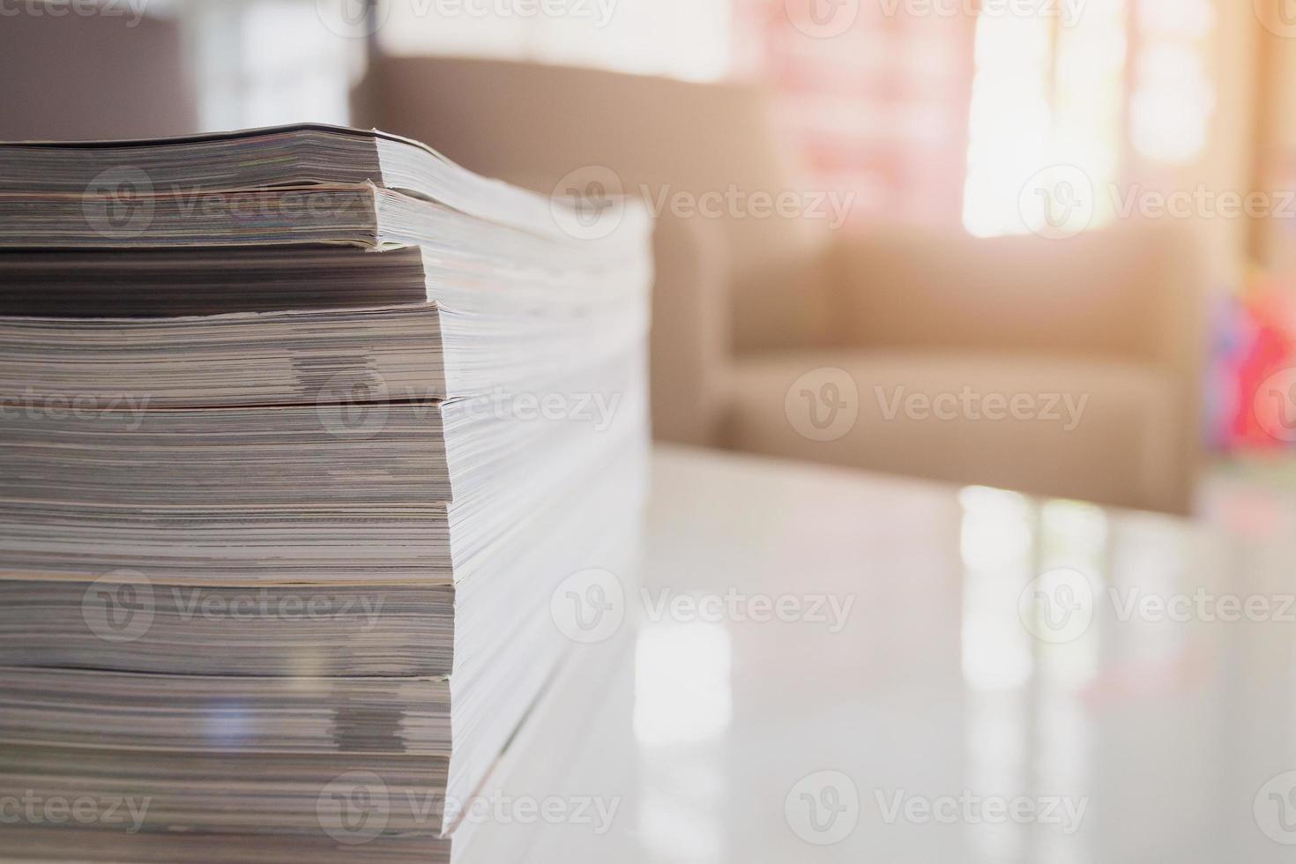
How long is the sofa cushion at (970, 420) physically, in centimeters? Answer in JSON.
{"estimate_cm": 53.3}
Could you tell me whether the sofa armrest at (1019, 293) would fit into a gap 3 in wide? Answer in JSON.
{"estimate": false}
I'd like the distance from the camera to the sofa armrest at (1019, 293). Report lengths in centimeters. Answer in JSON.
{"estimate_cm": 201.9}
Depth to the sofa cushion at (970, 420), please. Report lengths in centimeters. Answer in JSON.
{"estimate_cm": 173.3}
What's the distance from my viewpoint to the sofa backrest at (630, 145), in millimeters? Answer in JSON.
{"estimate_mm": 2015}
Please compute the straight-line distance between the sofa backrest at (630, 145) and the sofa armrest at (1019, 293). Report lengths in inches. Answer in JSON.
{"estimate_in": 22.2}
